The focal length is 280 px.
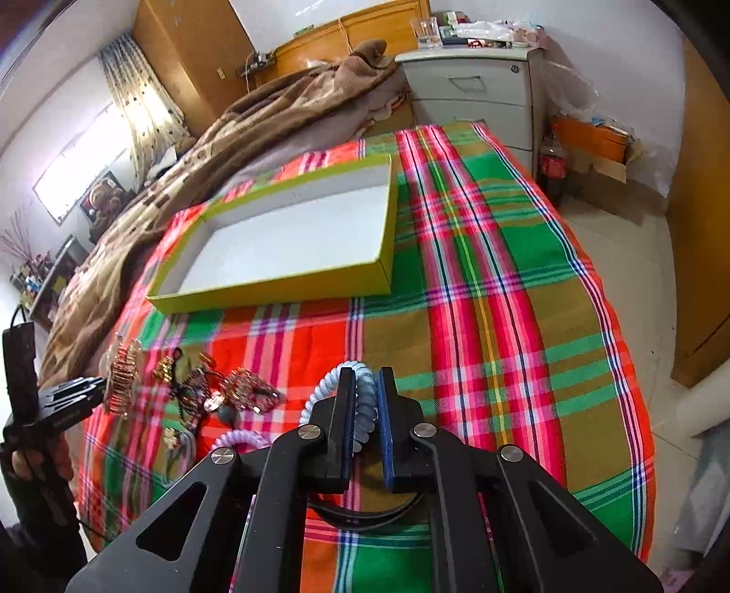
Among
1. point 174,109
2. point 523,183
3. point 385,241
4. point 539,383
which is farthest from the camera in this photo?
point 174,109

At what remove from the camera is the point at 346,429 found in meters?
0.079

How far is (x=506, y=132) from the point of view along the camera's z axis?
2.038 feet

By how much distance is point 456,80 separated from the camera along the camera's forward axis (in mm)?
574

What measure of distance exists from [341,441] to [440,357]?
0.097 meters

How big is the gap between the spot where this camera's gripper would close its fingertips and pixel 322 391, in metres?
0.023

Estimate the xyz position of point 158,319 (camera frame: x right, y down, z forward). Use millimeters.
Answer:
(-255, 16, 281)

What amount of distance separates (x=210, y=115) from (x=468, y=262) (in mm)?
2186

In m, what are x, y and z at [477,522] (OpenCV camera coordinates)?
(0.023, 0.044, 0.041)

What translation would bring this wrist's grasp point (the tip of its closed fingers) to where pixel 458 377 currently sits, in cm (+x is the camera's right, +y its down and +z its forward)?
(5.2, 0.2, 1.7)

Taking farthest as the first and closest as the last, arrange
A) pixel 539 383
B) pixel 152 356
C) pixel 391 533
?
pixel 152 356 > pixel 539 383 > pixel 391 533

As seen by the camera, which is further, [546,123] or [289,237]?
[546,123]

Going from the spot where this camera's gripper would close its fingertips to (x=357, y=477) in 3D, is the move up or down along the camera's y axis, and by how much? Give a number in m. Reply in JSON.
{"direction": "down", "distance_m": 0.055}

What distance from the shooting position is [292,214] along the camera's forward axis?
294 millimetres

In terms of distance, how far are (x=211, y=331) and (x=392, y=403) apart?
20.5 centimetres

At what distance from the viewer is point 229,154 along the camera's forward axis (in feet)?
1.889

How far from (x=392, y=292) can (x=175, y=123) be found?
9.168 feet

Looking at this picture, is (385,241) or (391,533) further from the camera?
(385,241)

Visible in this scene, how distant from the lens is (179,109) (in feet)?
5.268

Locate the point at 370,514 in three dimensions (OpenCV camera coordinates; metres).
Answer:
(0.004, 0.099, 0.107)

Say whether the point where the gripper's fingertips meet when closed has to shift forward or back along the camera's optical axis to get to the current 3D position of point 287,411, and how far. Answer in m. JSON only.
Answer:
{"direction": "forward", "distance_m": 0.038}

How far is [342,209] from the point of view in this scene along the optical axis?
267 millimetres

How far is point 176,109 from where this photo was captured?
1.591 metres

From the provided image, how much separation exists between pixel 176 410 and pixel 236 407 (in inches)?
3.08

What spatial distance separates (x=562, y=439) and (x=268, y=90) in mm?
1630

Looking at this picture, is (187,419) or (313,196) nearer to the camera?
(187,419)

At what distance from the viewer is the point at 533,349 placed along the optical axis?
13.7 centimetres
